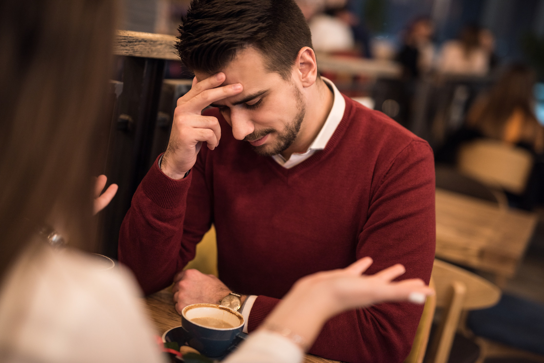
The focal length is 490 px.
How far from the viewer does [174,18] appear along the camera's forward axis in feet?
23.0

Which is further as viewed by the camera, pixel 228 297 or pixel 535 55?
pixel 535 55

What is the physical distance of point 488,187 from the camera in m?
2.91

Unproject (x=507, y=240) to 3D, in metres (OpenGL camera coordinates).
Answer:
(1.06, -0.27, -2.21)

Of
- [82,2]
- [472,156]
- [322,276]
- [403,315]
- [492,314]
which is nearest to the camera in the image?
[82,2]

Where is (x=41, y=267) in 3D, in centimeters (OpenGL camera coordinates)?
(-27, -10, -59)

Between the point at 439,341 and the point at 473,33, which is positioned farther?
the point at 473,33

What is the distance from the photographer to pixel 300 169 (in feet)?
4.57

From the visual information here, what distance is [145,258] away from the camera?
1.24 metres

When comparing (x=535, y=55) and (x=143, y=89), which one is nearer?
(x=143, y=89)

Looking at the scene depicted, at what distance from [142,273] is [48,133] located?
2.26 feet

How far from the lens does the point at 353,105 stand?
146 cm

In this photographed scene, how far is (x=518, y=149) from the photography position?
4270 millimetres

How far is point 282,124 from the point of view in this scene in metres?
1.33

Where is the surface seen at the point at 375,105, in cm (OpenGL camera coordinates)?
(75, 55, -357)

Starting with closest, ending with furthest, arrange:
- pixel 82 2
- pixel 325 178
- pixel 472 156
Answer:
1. pixel 82 2
2. pixel 325 178
3. pixel 472 156

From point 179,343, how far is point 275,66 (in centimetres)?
70

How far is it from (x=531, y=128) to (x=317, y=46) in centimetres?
239

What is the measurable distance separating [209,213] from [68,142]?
0.91 meters

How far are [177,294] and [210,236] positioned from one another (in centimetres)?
42

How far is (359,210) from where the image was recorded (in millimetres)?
1325

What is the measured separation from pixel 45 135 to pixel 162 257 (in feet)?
2.29

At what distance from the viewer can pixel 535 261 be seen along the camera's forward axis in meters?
4.46
